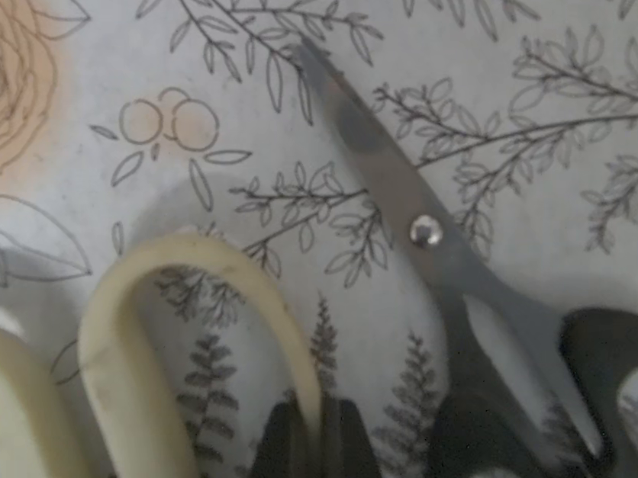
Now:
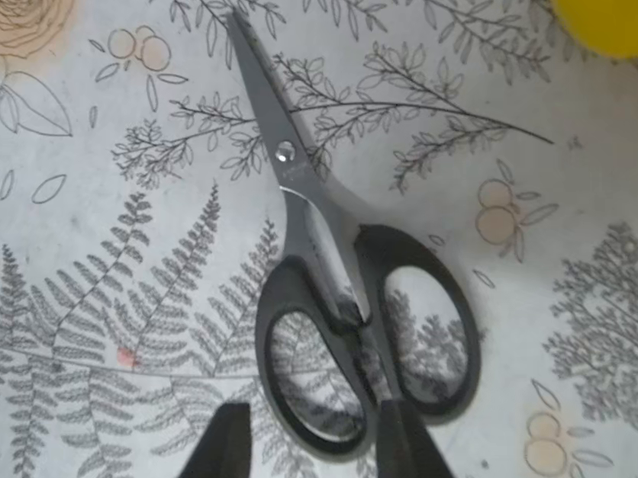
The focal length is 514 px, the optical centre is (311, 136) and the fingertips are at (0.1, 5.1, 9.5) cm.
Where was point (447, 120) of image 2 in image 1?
out of view
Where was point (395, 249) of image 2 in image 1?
[627, 344]
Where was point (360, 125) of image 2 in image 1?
[524, 165]
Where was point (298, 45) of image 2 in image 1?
[408, 66]
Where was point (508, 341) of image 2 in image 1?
out of view
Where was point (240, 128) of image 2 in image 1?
[344, 208]
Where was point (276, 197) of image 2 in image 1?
[418, 298]
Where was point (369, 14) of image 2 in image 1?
out of view
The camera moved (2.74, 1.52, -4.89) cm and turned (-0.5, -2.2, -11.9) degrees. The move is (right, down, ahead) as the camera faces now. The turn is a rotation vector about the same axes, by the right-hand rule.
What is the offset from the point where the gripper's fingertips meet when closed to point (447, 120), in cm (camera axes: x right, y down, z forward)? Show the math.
Same point in image 1: out of view, so can't triangulate
Estimated depth ≈ 13.9 cm
Right of the camera = (x - centre x) · depth / focal length = (447 - 311) · 13.9 / 514 = 3.7 cm
Down from the camera = (y - centre y) · depth / focal length = (120 - 136) · 13.9 / 514 = -0.4 cm
Offset = (right, down, depth) - fingertips = (3.7, -0.4, 13.9) - (0.1, 5.1, 9.5) = (3.6, -5.5, 4.4) cm
Would the fingertips close on that exact spot? no
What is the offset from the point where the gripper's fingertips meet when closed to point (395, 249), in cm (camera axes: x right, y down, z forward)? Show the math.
Same point in image 1: (627, 344)
Lens distortion: small
With the camera's turn undone = (627, 344) rotated by (0.5, 2.2, 11.9) degrees = (603, 407)
Parallax in x = 603 - 395 = 208 px
Pixels from centre = 603 - 311 = 292 px
Depth = (focal length · move right - pixels from centre · move ahead) / parallax = (514 · 2.74 - 292 · (-4.89)) / 208 = (1408.36 - (-1427.88)) / 208 = 2836.24 / 208 = 13.6 cm
Right of the camera ≈ 2.2 cm
Down from the camera ≈ 2.8 cm
Offset = (right, down, depth) - fingertips = (2.2, 2.8, 13.6) - (0.1, 5.1, 9.5) = (2.1, -2.3, 4.1) cm
Would the fingertips close on that exact spot? no
